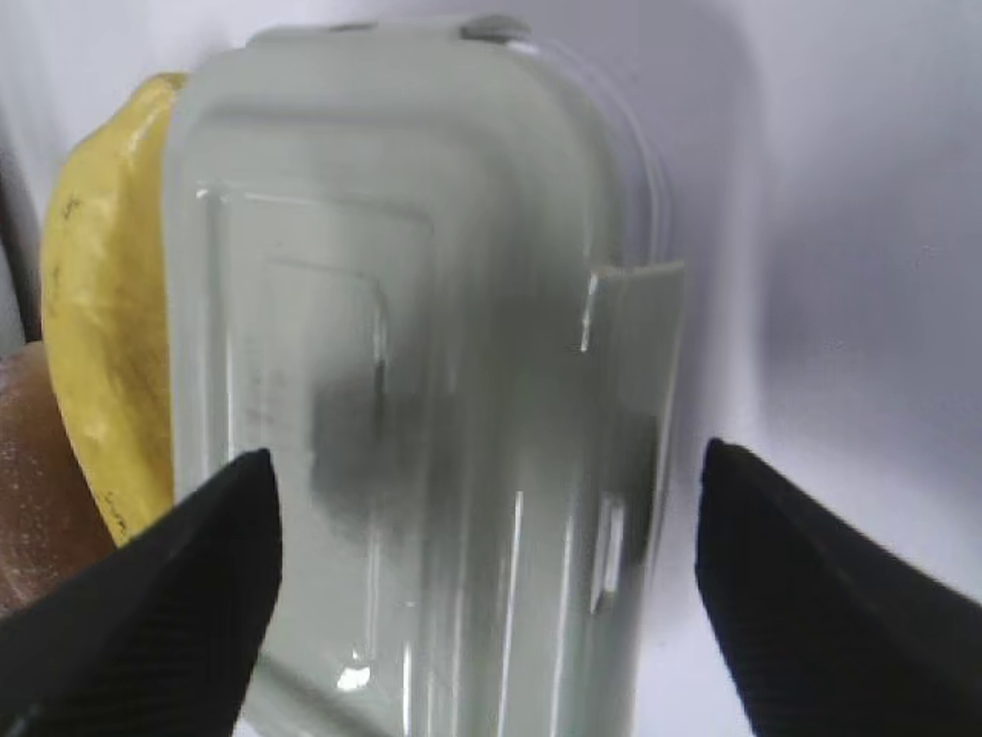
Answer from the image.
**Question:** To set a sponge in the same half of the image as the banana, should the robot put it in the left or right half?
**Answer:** left

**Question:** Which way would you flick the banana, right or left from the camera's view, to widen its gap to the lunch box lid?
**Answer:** left

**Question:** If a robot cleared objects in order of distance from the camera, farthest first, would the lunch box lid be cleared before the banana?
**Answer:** no

